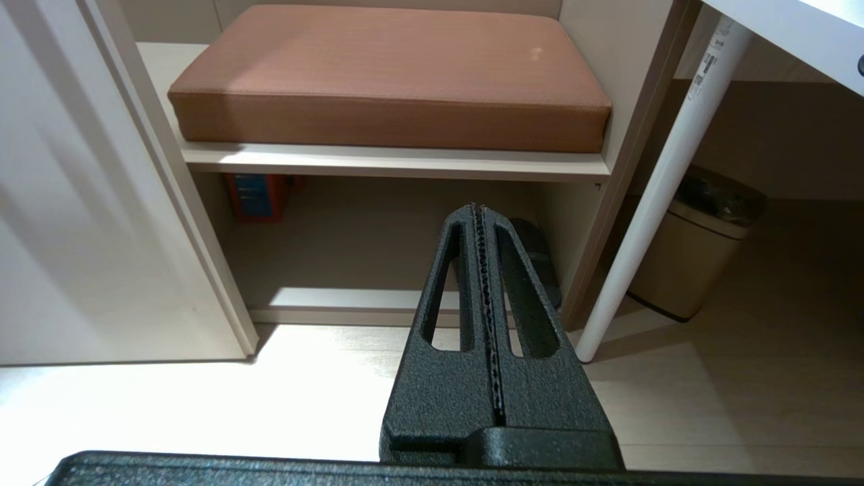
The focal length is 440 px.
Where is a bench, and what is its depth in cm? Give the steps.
Position in the image: (391, 82)
Edges: (183, 71), (598, 84)
Size in the image = sqrt((598 - 183)^2 + (84 - 71)^2) = 415 px
Physical size ≈ 68.3 cm
Distance = focal length * physical size / size in the image = 440 * 68.3 / 415 = 72.4 cm
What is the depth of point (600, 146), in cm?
72.2
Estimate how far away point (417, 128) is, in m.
0.702
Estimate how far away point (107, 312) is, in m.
0.780
